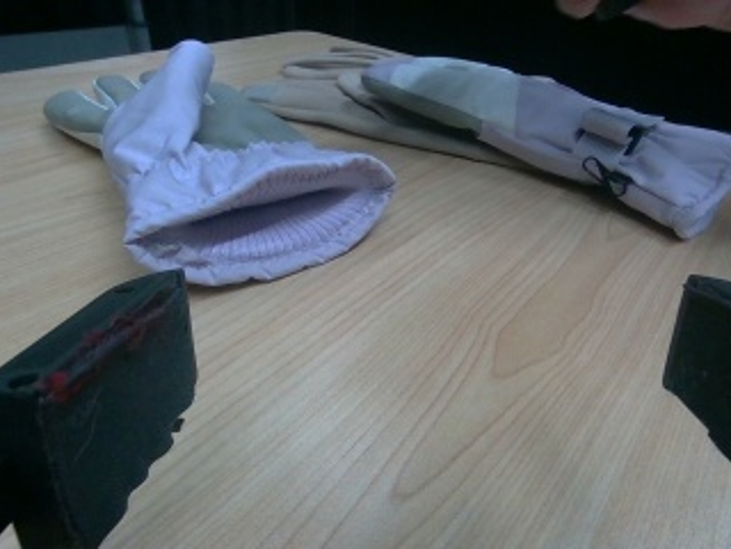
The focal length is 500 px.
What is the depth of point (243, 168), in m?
0.205
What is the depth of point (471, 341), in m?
0.188
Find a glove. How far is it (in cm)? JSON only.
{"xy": [663, 165], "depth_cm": 26.4}
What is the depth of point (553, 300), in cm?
21.3
